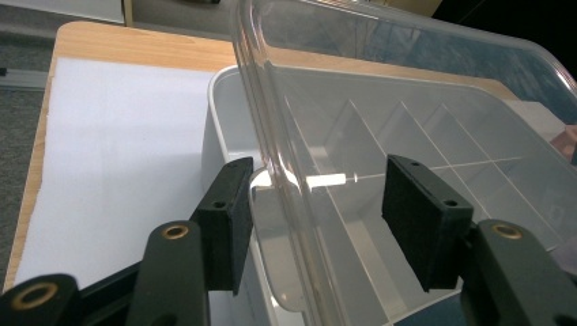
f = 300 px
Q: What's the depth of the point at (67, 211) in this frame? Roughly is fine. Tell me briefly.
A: The point at (67, 211) sits 17 centimeters from the camera.
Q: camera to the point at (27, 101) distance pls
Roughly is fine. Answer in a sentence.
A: From where the picture was taken, the point at (27, 101) is about 89 centimeters away.
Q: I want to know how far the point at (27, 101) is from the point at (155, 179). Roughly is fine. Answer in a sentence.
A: The distance of the point at (27, 101) from the point at (155, 179) is about 101 centimeters.
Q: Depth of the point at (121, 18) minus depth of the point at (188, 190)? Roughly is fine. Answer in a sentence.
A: Along the optical axis, the point at (121, 18) is offset behind the point at (188, 190) by 93 centimeters.
